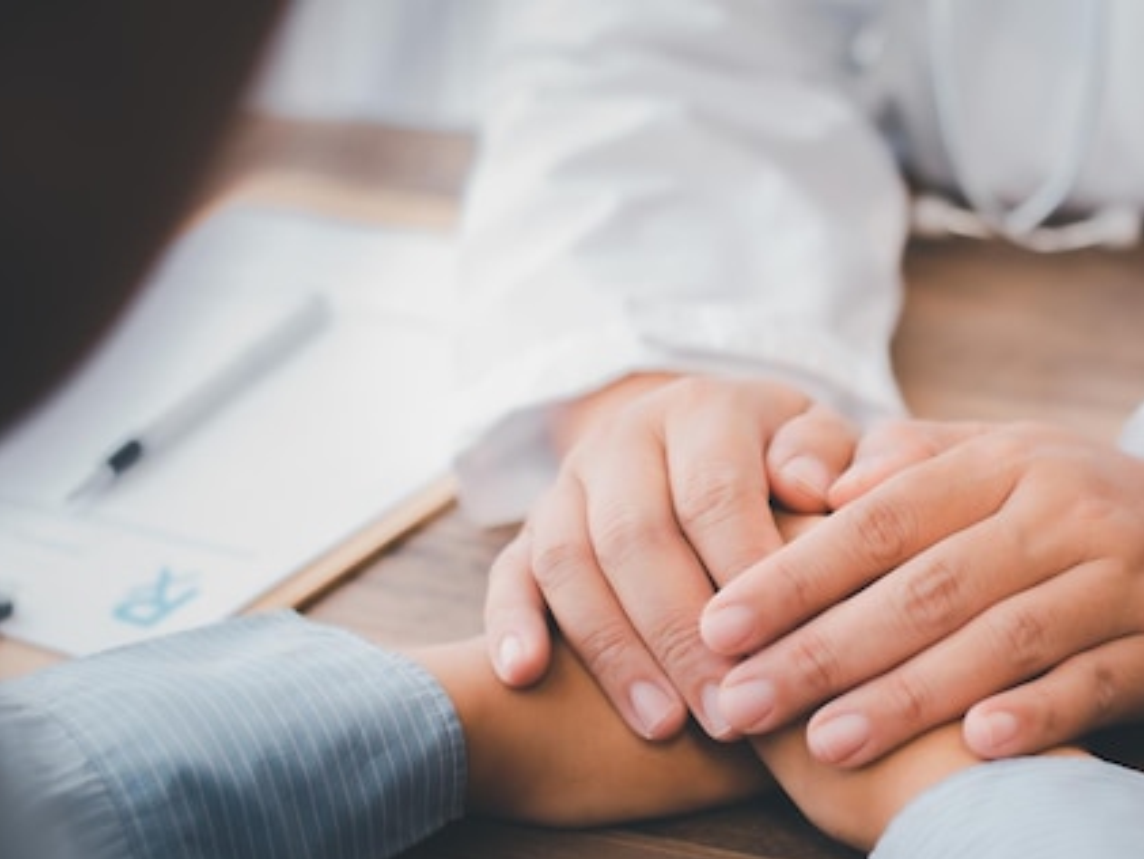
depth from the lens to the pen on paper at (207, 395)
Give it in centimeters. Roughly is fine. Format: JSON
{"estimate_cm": 88}

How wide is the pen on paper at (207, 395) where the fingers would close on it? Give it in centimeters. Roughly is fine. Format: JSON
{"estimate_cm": 1}

